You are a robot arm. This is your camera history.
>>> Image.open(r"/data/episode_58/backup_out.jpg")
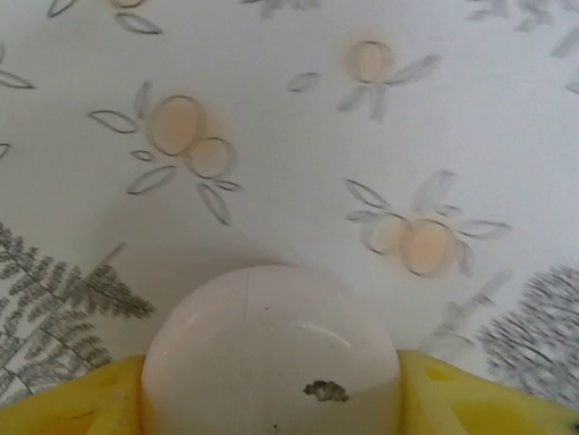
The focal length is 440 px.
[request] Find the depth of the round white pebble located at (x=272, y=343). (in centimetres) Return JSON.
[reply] {"answer_cm": 7.3}
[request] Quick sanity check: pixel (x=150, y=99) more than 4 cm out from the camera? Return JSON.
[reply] {"answer": true}
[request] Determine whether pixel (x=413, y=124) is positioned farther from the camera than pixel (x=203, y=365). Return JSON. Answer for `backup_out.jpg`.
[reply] {"answer": true}
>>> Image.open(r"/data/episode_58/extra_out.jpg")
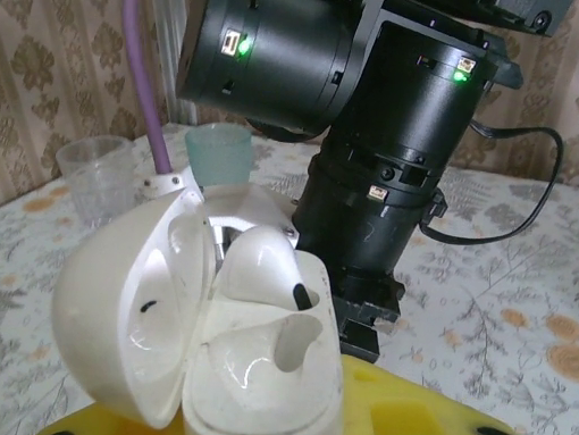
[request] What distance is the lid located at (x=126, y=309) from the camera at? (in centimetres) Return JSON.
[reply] {"answer_cm": 5.0}
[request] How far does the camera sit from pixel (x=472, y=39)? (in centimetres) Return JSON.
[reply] {"answer_cm": 18.1}
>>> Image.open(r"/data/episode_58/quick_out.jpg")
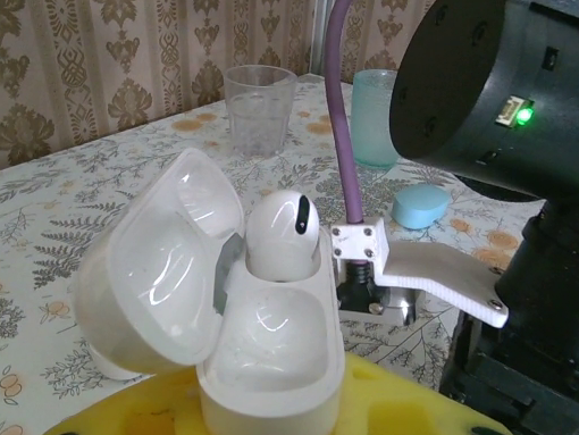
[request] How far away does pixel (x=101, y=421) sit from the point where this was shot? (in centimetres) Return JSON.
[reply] {"answer_cm": 6.4}
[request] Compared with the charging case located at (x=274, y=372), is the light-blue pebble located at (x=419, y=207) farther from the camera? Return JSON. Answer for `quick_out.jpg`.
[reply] {"answer": true}
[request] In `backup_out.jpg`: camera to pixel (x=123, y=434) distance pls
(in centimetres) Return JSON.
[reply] {"answer_cm": 6.7}
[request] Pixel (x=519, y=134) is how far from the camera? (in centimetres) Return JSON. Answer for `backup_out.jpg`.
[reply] {"answer_cm": 9.9}
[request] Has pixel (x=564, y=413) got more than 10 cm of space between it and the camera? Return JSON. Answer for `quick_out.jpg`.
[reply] {"answer": true}
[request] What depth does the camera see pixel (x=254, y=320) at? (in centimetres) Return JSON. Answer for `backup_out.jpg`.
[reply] {"answer_cm": 7.4}
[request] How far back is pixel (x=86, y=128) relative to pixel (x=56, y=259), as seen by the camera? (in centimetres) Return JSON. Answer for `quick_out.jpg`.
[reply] {"answer_cm": 18.9}
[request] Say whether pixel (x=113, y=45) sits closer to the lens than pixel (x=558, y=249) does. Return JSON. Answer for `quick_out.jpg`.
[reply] {"answer": false}
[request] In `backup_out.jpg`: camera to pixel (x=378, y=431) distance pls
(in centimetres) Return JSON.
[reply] {"answer_cm": 7.7}
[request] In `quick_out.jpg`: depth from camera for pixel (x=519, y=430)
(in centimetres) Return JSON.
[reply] {"answer_cm": 16.5}
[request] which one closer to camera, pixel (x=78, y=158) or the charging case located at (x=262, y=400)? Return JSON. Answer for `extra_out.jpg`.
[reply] {"answer": "charging case located at (x=262, y=400)"}
